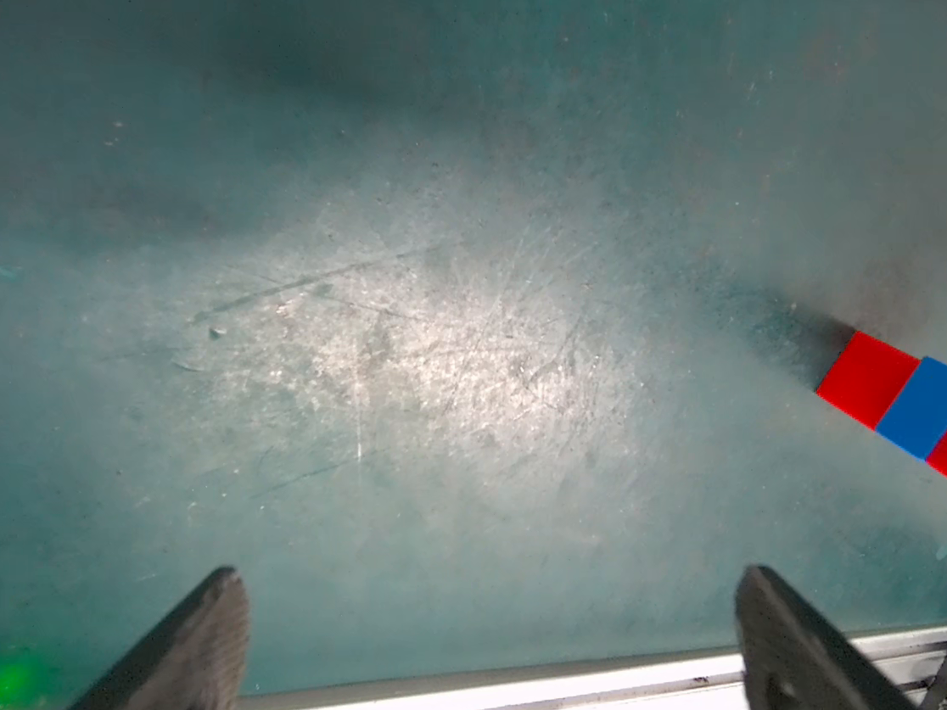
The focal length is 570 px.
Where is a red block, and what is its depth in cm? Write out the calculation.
Pixel: (868, 376)
Endpoints: (844, 412), (888, 345)
Apparent size = √((888 - 844)² + (412 - 345)²) = 80 px
Real size ≈ 3.0 cm
Depth = focal length × real size / apparent size = 570 × 3.0 / 80 = 21.4 cm
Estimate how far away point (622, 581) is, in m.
0.24
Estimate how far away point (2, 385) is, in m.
0.15
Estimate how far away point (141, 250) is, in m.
0.15
